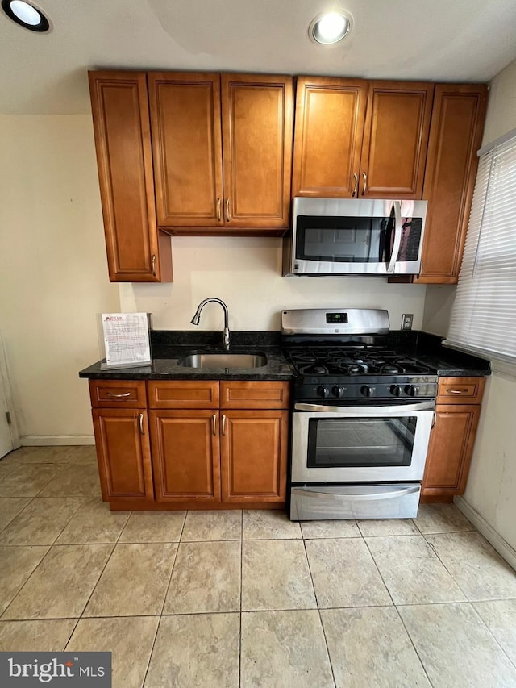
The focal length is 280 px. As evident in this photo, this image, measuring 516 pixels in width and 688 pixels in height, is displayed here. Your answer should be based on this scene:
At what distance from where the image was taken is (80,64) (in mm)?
1502

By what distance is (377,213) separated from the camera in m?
1.66

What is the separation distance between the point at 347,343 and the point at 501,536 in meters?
1.40

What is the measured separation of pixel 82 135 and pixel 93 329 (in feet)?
4.73

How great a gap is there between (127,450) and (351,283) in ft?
6.33

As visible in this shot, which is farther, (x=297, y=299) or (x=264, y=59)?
(x=297, y=299)

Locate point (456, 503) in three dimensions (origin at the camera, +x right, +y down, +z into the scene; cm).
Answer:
(133, 107, 188)

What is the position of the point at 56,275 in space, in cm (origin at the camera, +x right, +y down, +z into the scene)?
(-162, -55, 226)

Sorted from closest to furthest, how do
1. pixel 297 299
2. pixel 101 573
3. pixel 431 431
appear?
pixel 101 573 < pixel 431 431 < pixel 297 299

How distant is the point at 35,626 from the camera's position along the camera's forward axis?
3.90ft

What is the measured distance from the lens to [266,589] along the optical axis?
53.1 inches

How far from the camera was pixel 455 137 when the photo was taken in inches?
66.3

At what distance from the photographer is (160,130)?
1603 millimetres

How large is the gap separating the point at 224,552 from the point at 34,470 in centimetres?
172

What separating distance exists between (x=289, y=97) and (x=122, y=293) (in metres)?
1.65

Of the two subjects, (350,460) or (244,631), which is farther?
(350,460)

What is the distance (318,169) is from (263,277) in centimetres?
77

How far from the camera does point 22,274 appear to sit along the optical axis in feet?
7.37

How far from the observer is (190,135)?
1613 mm

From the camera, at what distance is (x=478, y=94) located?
1.65m

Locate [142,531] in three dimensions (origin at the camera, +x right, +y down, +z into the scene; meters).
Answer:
(-0.69, 1.12, 1.67)

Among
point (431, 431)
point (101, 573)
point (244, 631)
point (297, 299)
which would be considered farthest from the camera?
point (297, 299)
